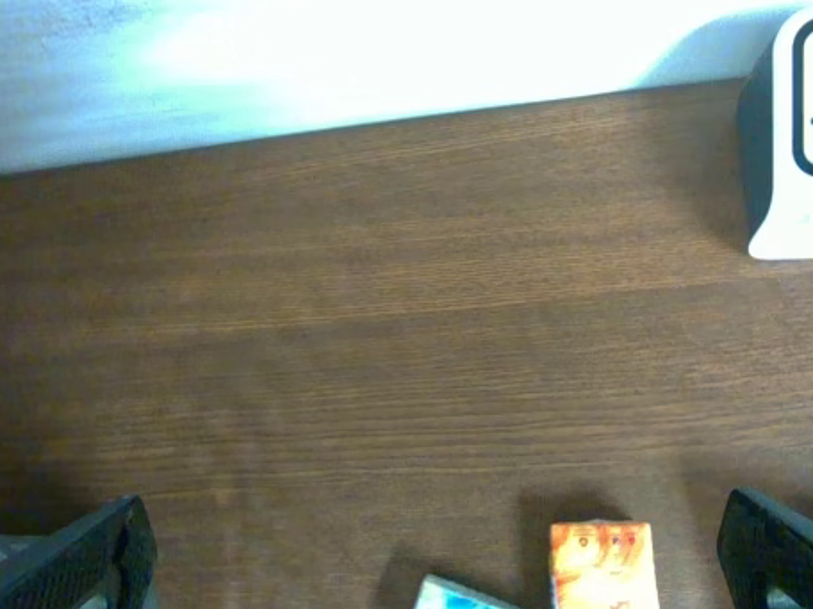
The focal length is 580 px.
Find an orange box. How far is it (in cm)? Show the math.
Location: (607, 604)
Edges: (554, 585), (655, 579)
Apparent span = sqrt((655 - 554)^2 + (585 - 579)^2) = 101 px
Real span ≈ 5.3 cm
Distance from the camera = focal length * real span / apparent span = 580 * 5.3 / 101 = 30.4 cm
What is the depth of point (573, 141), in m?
0.41
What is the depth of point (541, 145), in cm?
41.0
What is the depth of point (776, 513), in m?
0.08
